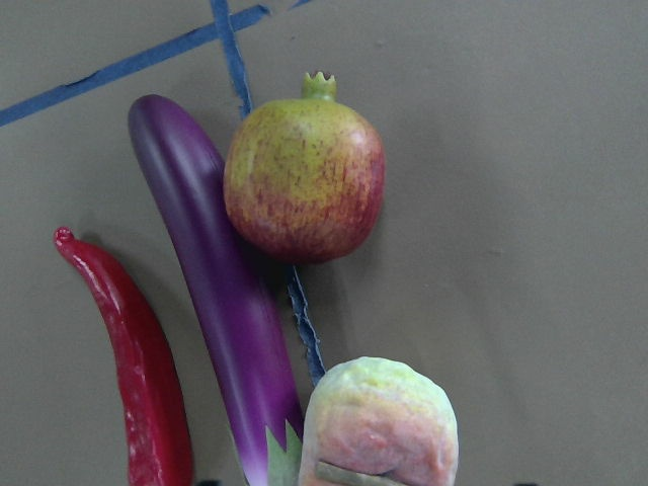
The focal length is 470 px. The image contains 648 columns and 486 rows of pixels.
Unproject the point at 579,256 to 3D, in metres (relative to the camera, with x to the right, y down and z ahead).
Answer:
(0.126, 0.008, 0.232)

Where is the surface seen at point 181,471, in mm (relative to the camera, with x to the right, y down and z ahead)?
(-78, 126, 256)

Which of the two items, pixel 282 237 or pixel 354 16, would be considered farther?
pixel 354 16

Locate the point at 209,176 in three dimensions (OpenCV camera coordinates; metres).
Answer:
(-0.059, -0.033, 0.236)

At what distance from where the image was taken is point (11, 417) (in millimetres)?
300

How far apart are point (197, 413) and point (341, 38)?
0.227m

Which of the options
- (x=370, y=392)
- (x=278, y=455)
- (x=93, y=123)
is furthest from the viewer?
(x=93, y=123)

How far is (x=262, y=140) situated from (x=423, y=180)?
3.74 inches

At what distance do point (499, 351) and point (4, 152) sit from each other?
0.323 metres

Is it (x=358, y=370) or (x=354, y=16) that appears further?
(x=354, y=16)

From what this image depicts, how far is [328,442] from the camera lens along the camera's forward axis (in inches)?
7.54

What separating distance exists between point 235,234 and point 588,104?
0.187 m

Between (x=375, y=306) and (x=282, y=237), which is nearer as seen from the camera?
(x=282, y=237)

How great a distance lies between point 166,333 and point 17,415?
0.120 meters

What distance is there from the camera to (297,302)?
26.1 centimetres

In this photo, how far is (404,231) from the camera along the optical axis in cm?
24.9

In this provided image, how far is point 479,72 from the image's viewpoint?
241 mm

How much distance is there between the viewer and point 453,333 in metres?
0.244

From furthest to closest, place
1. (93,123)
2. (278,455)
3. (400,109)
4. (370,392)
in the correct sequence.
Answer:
(93,123) > (400,109) > (278,455) > (370,392)

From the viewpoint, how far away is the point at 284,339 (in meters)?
0.249

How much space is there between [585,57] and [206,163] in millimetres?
197

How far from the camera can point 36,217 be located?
0.970ft

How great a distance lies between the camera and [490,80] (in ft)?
0.788
